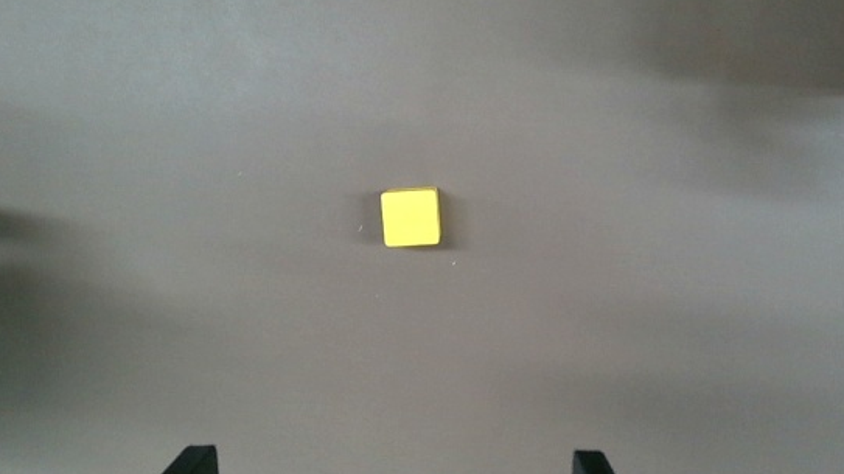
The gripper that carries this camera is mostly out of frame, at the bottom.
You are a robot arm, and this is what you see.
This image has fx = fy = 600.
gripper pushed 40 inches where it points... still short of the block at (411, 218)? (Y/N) N.
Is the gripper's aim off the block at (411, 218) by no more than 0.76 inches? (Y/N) N.
